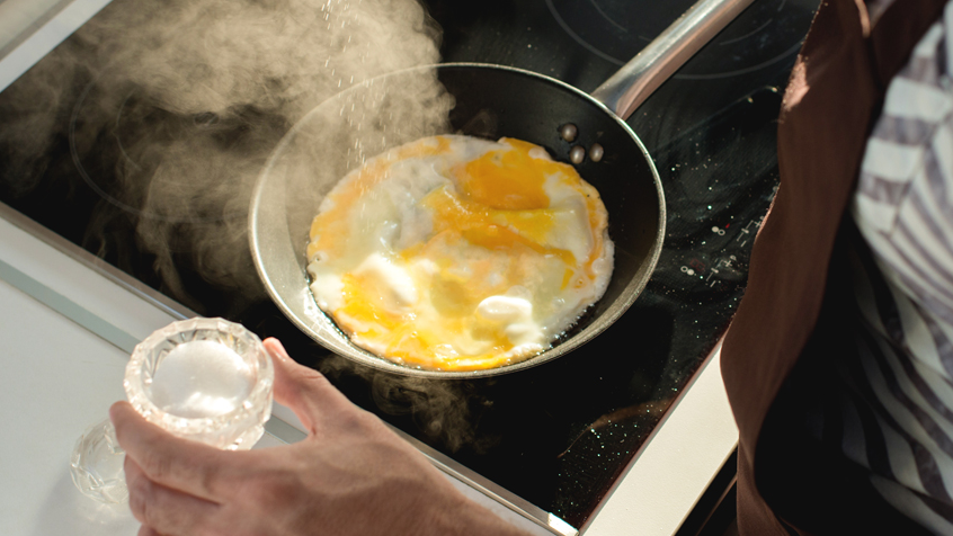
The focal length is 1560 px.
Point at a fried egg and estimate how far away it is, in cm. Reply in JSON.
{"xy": [460, 252], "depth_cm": 91.3}
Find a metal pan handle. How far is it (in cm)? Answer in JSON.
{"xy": [701, 24], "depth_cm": 94.3}
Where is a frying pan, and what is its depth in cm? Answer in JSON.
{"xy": [493, 118], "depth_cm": 98.1}
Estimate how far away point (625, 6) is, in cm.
103.0
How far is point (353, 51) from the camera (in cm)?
100.7
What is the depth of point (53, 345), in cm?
84.8
